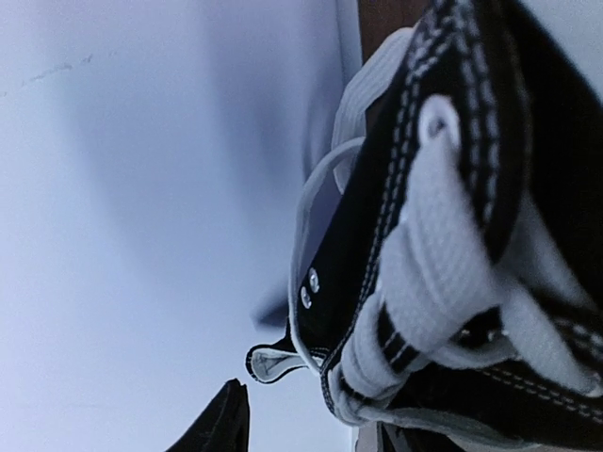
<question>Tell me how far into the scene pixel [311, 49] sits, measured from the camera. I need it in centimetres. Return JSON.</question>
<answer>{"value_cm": 10}</answer>
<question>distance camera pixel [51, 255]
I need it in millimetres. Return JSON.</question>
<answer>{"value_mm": 93}</answer>
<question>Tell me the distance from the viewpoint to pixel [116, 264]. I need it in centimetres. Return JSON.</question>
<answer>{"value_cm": 11}</answer>
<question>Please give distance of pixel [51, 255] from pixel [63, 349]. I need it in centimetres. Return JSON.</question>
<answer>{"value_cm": 5}</answer>
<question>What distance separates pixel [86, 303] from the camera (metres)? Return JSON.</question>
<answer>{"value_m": 0.11}</answer>
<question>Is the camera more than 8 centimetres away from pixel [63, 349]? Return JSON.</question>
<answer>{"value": true}</answer>
